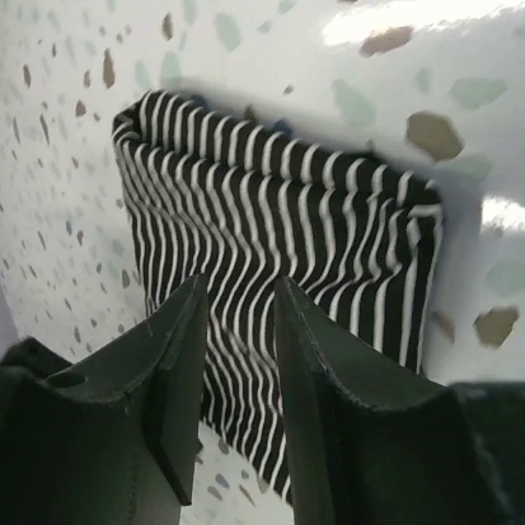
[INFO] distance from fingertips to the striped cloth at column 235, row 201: 8.5 cm
